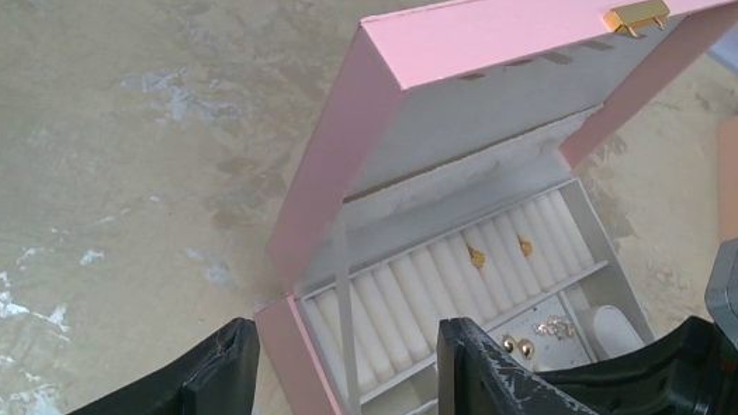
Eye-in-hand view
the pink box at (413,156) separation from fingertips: 0.148 m.
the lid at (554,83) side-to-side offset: Right 0.089 m.
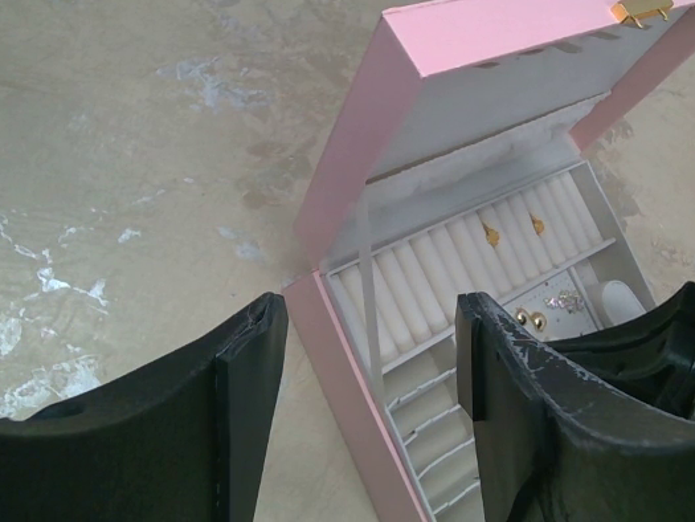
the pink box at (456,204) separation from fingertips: 0.224 m.
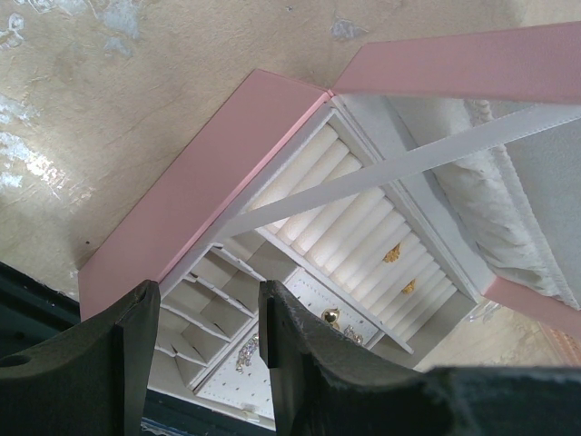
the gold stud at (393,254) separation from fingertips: 0.152 m.
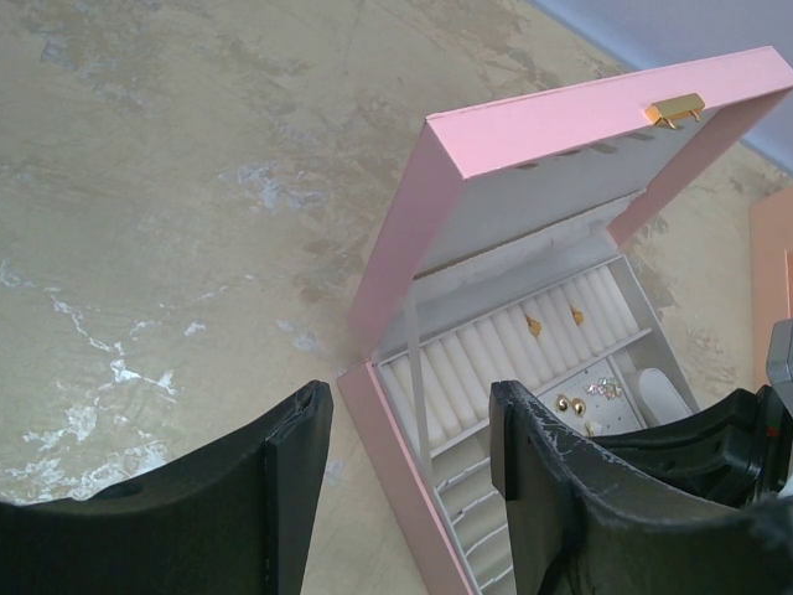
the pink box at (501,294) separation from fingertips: 0.221 m.
